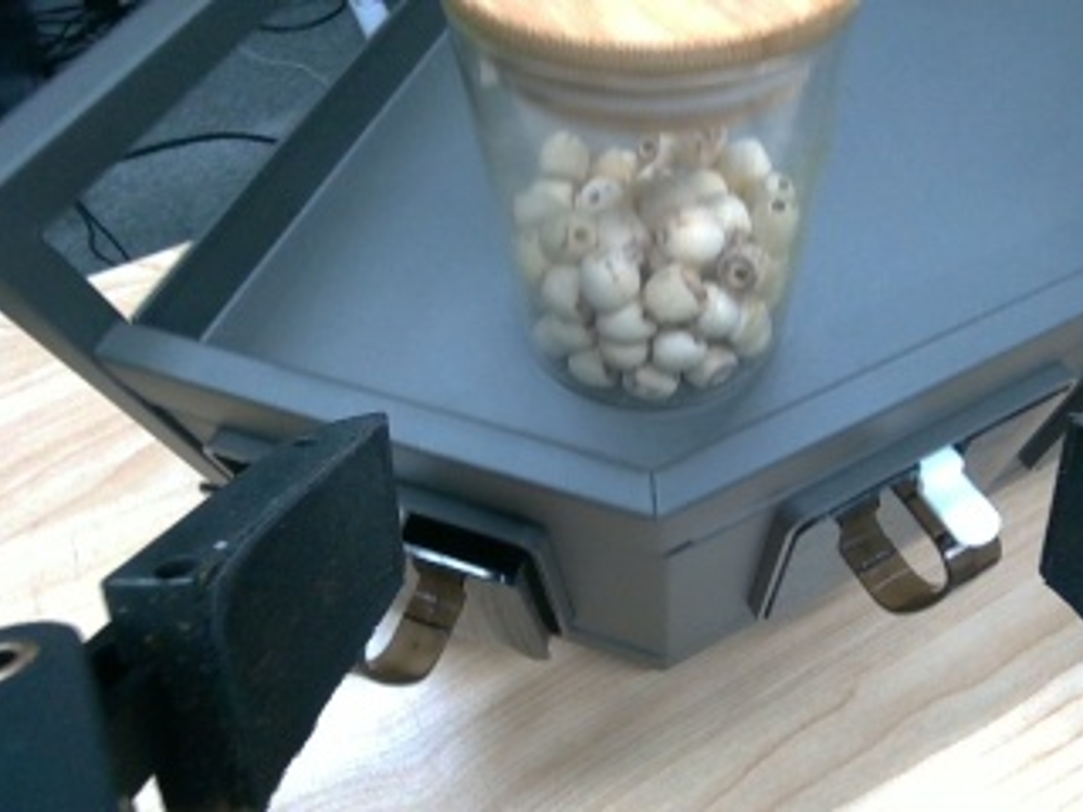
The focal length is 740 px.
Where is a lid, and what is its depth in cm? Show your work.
Location: (617, 35)
Opposite edges: (475, 37), (827, 37)
Size in the image = 827 − 475 = 352 px
True size ≈ 4.7 cm
Depth = focal length × true size / size in the image = 740 × 4.7 / 352 = 9.9 cm
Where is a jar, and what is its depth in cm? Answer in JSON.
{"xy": [654, 99], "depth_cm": 9.7}
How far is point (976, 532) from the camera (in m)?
0.168
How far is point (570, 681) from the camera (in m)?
0.252
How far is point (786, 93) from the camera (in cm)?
10.4
